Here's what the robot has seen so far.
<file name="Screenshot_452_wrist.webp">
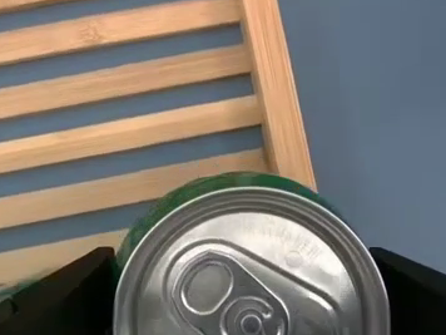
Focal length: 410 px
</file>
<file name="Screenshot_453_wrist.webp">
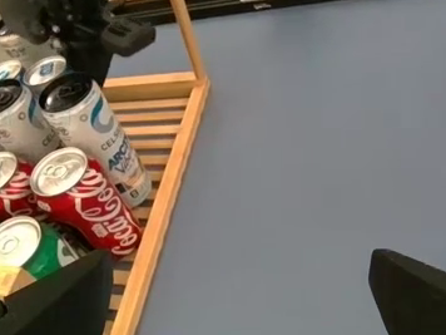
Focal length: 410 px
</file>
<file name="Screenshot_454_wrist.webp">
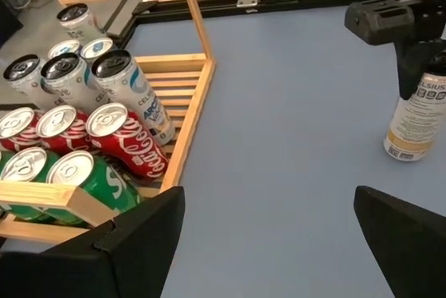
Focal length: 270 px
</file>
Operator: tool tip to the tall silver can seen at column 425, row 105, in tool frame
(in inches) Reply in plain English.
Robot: 7.4 inches right, 0.1 inches up and 7.7 inches forward, relative to the hand.
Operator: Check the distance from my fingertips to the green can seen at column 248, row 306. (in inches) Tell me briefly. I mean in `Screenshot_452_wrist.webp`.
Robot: 0.8 inches in a straight line.
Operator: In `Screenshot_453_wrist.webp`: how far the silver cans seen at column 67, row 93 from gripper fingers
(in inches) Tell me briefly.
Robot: Around 11.7 inches, I'd say.
